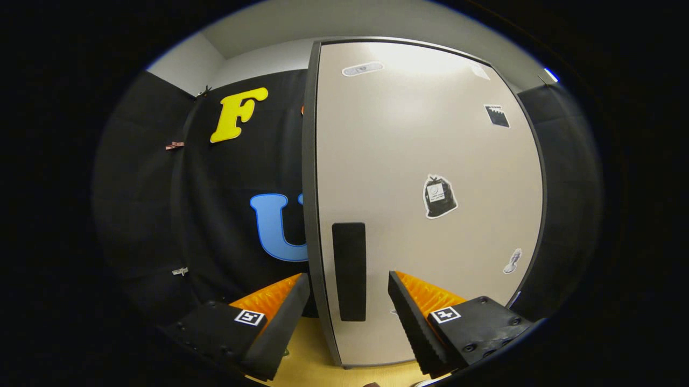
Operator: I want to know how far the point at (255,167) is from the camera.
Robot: Its depth is about 60.4 cm.
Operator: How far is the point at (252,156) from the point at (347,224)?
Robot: Just about 60.1 cm.
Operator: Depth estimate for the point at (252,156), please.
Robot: Roughly 60.2 cm.
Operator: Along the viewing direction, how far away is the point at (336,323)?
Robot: It's 21.4 cm away.
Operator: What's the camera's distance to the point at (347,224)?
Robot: It's 19.6 cm away.
